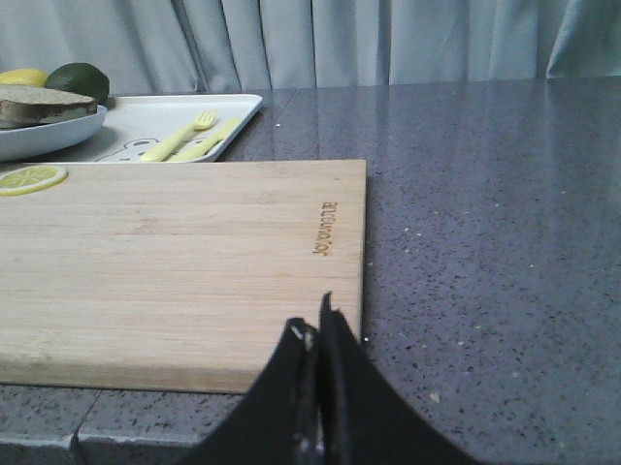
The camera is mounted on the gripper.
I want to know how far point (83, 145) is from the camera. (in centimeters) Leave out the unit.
52.9

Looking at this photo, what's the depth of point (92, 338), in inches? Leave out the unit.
8.6

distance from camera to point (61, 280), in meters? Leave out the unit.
0.263

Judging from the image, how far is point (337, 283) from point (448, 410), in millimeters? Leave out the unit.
79

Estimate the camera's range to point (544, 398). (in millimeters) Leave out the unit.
193

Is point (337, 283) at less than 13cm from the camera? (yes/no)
No

